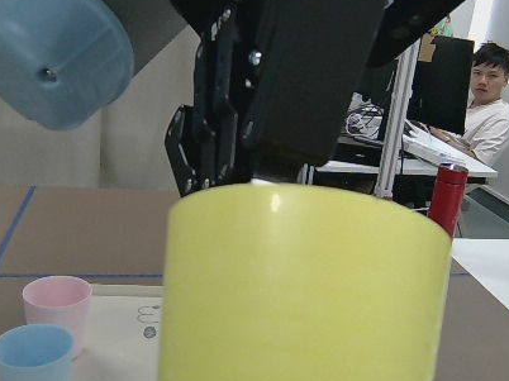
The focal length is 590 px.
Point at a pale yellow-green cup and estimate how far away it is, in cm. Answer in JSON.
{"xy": [307, 291], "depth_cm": 14.9}
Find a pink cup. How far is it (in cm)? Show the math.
Location: (56, 299)
Edge pixels: (24, 309), (86, 319)
Size in the image = √((86 − 24)² + (319 − 309)²) = 63 px
Physical size ≈ 7.2 cm
Distance from the camera = focal length × physical size ÷ size in the image = 590 × 7.2 ÷ 63 = 67.4 cm
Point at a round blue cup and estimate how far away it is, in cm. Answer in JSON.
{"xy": [33, 352], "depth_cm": 61.6}
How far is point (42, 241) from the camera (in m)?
0.99
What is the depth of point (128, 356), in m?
0.72
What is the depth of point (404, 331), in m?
0.16
